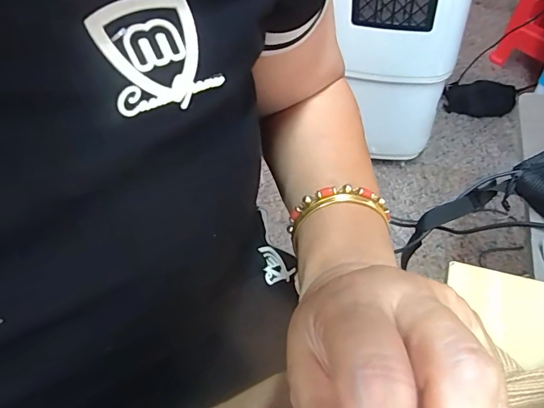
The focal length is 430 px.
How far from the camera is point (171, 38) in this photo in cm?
16.1

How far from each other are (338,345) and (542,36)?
1.799 m

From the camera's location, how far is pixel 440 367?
103 mm

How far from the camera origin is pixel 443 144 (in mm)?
1340

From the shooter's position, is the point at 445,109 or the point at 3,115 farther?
the point at 445,109

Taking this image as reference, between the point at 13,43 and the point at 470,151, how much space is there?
4.524 ft

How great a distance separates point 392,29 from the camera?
0.943 metres

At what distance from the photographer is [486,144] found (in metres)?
1.328

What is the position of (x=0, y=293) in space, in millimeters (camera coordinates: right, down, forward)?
(-83, 29, 157)

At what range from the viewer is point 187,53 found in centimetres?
16.4

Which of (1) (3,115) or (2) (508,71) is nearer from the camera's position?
(1) (3,115)

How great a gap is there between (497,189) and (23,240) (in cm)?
52.3

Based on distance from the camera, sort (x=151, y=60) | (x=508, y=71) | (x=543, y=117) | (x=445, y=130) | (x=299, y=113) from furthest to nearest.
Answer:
(x=508, y=71) > (x=445, y=130) > (x=543, y=117) > (x=299, y=113) > (x=151, y=60)

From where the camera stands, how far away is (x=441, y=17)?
0.892 meters

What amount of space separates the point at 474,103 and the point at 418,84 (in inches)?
20.70

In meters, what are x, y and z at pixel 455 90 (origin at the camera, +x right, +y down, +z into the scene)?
(0.649, -0.401, 1.442)

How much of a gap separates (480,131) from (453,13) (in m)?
0.596

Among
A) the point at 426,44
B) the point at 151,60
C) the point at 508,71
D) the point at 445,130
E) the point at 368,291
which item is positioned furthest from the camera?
the point at 508,71

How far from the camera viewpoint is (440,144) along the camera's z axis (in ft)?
4.411

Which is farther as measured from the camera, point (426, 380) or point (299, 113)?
point (299, 113)

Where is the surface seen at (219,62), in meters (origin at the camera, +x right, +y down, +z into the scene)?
(-0.018, -0.053, 0.171)

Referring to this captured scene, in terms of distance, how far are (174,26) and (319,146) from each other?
14.2 cm

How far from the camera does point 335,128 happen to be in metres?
0.299
